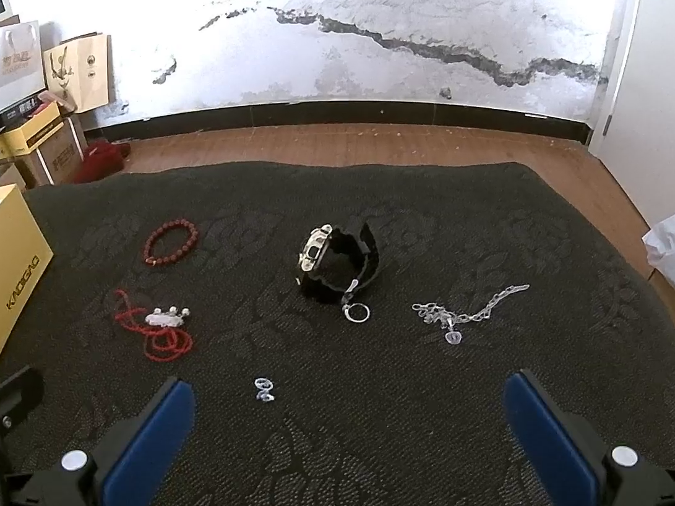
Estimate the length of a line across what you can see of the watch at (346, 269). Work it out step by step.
Real size ~ 6.7 cm
Edge pixels: (298, 260), (375, 275)
Size in pixels = sqrt((375 - 298)**2 + (275 - 260)**2) = 78 px
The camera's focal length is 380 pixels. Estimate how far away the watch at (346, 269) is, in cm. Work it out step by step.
Distance from the camera = focal length * real size / size in pixels = 380 * 6.7 / 78 = 32.6 cm
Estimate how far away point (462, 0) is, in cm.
118.2
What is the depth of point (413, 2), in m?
1.203
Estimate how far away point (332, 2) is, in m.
1.202
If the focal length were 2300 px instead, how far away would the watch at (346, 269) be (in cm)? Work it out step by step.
Distance from the camera = focal length * real size / size in pixels = 2300 * 6.7 / 78 = 197.6 cm
